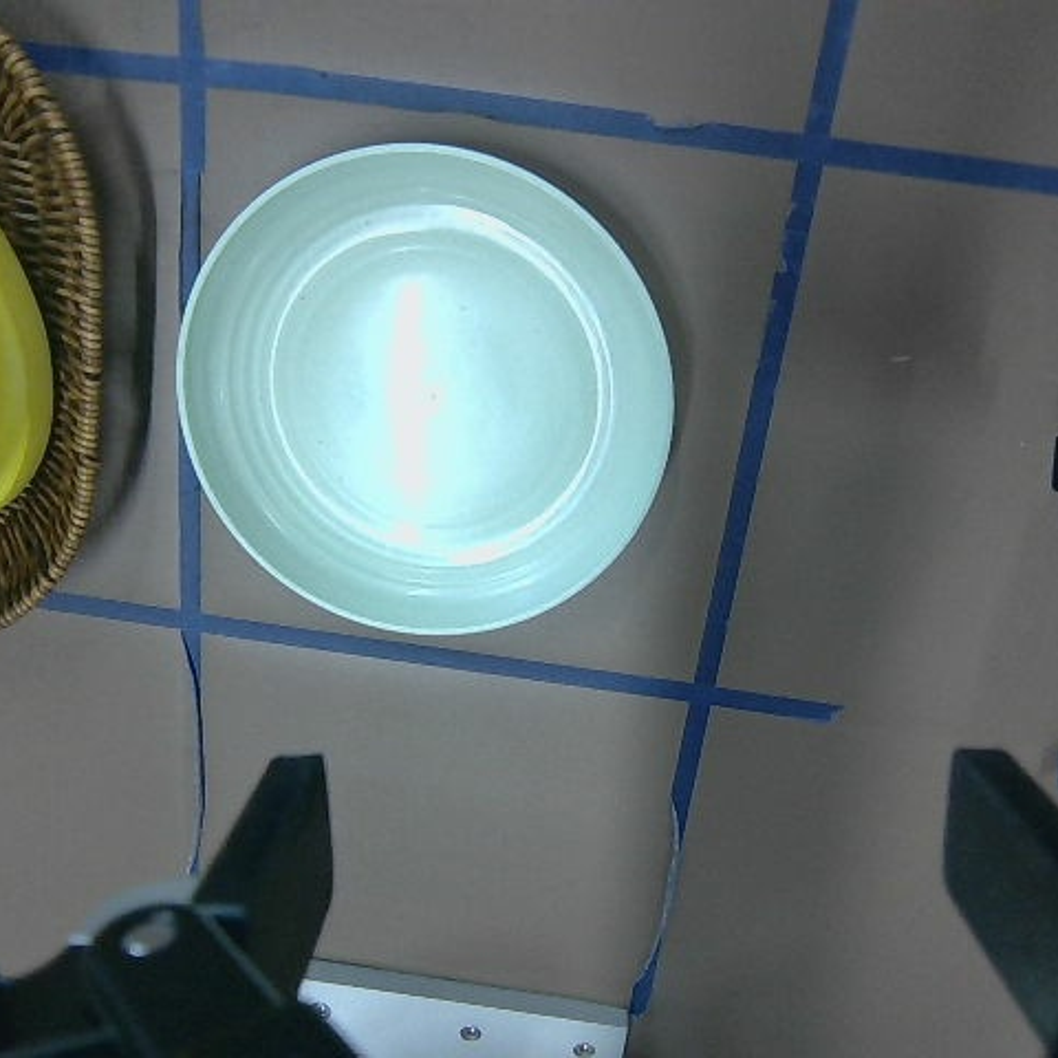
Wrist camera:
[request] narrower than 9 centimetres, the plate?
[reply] no
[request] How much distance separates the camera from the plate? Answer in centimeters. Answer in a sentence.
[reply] It's roughly 41.7 centimetres from the lens.
